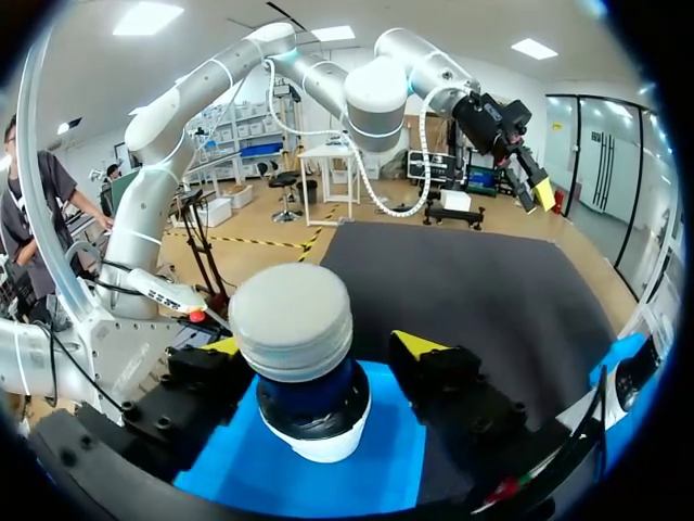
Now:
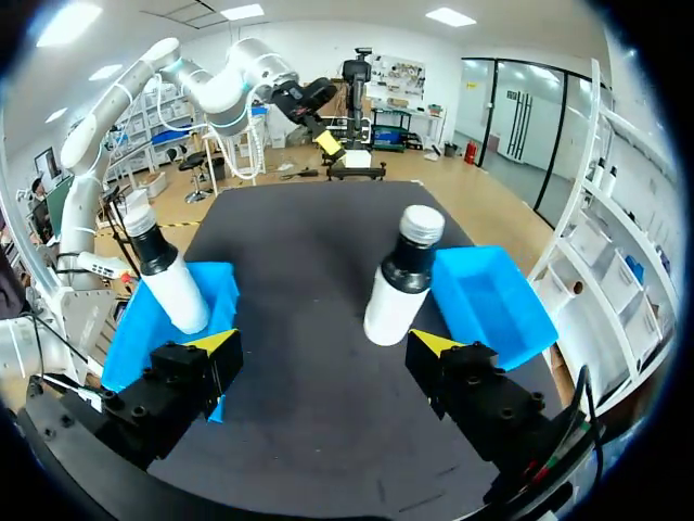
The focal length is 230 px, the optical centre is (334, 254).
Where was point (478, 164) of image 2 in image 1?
[565, 214]
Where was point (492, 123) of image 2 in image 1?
[579, 168]
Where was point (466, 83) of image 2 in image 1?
[552, 122]
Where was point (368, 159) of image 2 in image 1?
[467, 202]
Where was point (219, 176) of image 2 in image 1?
[310, 199]
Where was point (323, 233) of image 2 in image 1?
[494, 309]
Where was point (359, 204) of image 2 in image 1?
[516, 269]
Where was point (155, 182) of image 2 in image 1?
[241, 194]
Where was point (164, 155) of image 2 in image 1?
[252, 169]
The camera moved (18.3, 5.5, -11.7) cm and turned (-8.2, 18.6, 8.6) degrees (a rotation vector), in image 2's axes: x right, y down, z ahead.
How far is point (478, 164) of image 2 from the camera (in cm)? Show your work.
Same point in image 1: (565, 214)
Lens distortion: too large to triangulate
Depth by eye ≈ 353.8 cm
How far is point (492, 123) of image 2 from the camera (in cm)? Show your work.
Same point in image 1: (579, 168)
Lens distortion: too large to triangulate
Depth by eye ≈ 293.9 cm
